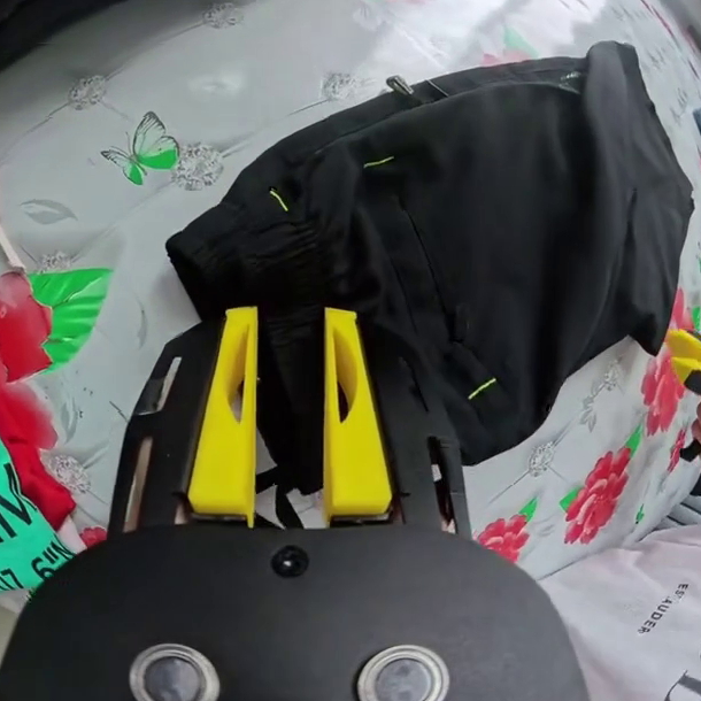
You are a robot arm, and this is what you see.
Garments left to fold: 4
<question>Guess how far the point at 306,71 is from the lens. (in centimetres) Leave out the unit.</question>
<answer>15.2</answer>
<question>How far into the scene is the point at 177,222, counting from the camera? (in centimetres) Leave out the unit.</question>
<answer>14.7</answer>
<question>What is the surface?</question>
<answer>A pale floral cover</answer>
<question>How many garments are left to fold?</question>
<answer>There are 4 garments left to fold.</answer>
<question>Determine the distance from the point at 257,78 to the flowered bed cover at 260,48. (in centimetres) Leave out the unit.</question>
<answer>2.7</answer>
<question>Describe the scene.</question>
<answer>A black garment with an elastic waistband and small yellow-green stitches lies on a pale cover printed with red flowers and green leaves. A black gripper with yellow fingers reaches toward it from the bottom of the view. Other fabrics, including green, red and pale pieces with lettering, are at the sides.</answer>
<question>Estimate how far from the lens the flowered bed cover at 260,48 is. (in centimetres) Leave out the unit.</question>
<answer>14.2</answer>
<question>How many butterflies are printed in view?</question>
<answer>There is one butterfly in view.</answer>
